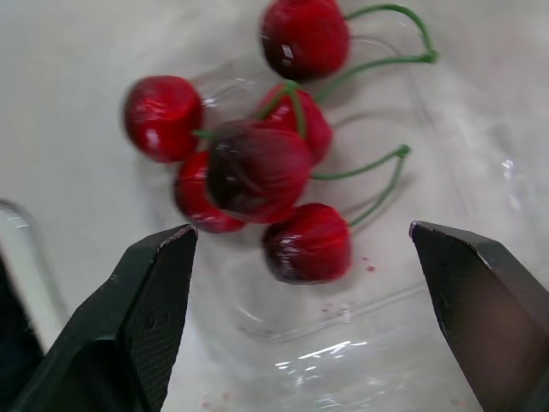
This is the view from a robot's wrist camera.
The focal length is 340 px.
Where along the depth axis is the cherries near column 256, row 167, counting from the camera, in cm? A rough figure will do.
about 9 cm
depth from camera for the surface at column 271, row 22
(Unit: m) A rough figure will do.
about 0.12 m
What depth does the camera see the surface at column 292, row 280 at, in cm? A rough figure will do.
about 13 cm
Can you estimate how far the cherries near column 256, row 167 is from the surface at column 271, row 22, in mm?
about 62 mm
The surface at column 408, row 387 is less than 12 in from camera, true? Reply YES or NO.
YES
